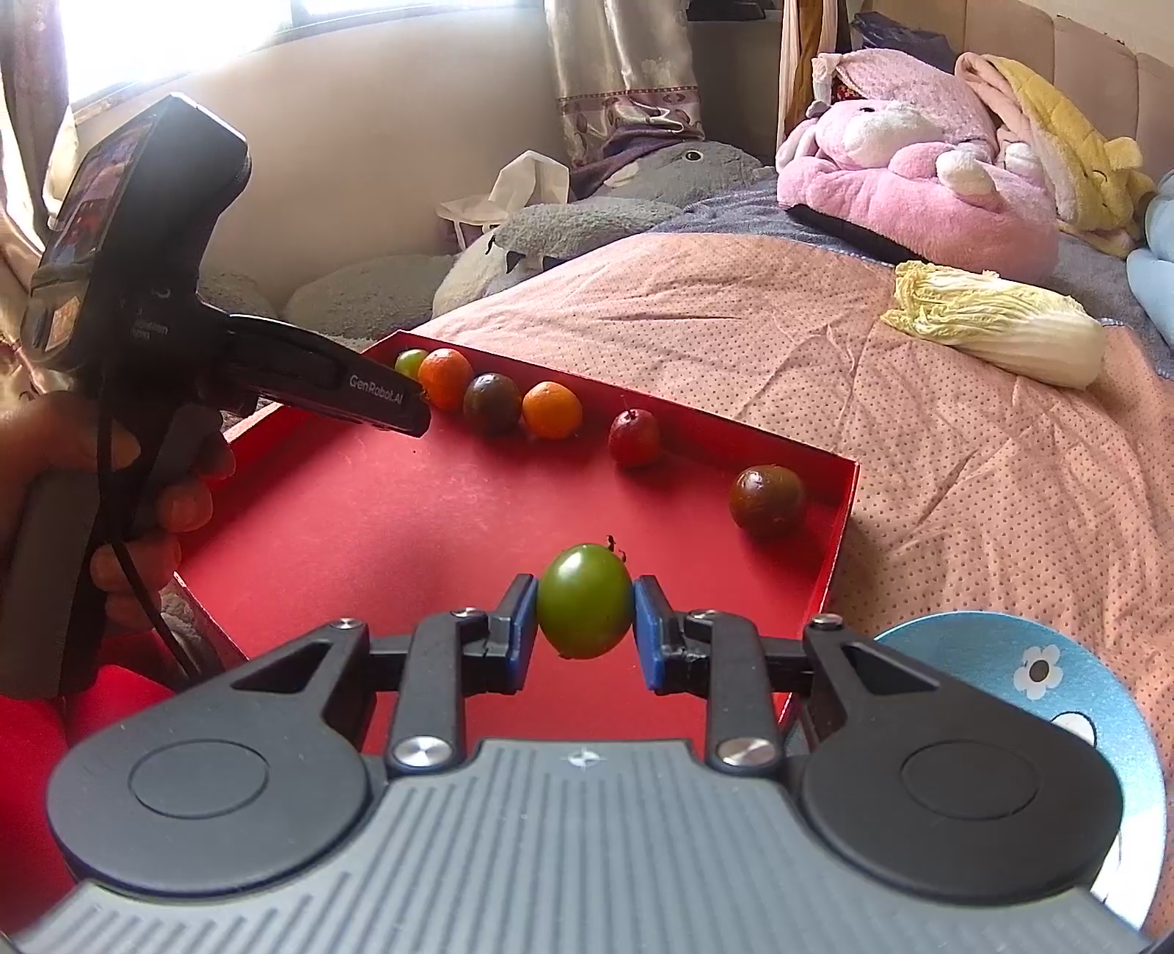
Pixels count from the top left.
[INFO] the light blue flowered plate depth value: 181 mm
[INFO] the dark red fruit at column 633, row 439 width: 28 mm
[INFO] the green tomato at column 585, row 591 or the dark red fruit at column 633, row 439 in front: The green tomato
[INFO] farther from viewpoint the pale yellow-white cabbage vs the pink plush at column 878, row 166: The pink plush
